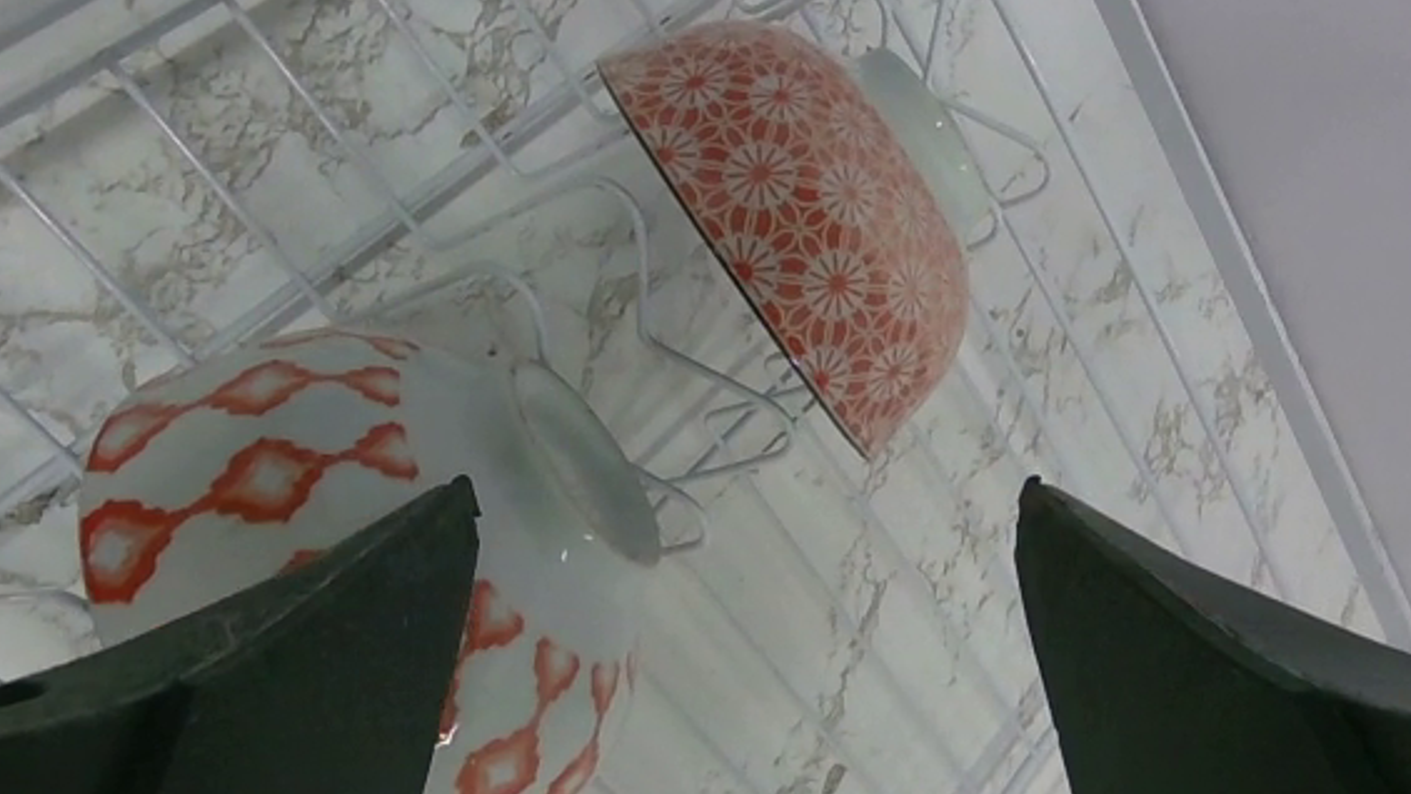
Is it false that the dish rack near [305, 101] sits right of the photo's centre?
Answer: Yes
Sliding the dish rack near [305, 101] straight sideways out of the frame, which way is the shorter trip, right or left?
Answer: Left
